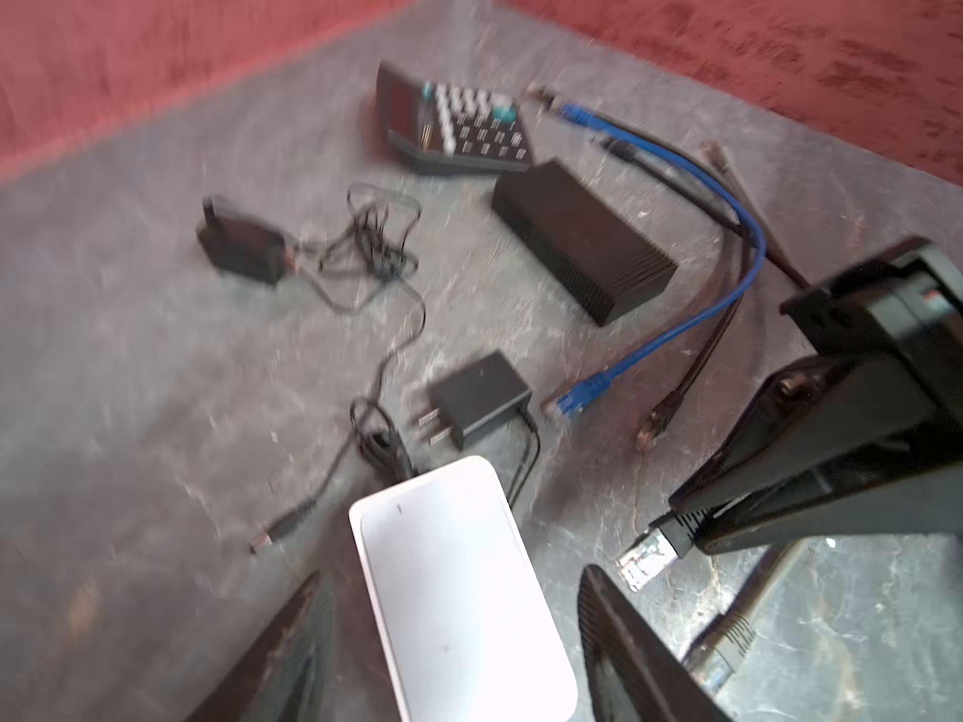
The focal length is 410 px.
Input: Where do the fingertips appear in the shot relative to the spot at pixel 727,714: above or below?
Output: above
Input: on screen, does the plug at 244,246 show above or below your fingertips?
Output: above
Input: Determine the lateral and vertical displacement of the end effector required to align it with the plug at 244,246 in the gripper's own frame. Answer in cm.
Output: 13.6 cm to the left, 2.8 cm up
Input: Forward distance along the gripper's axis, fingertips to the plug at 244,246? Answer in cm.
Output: ~21.3 cm
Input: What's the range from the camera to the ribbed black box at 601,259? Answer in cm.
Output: ~29.3 cm
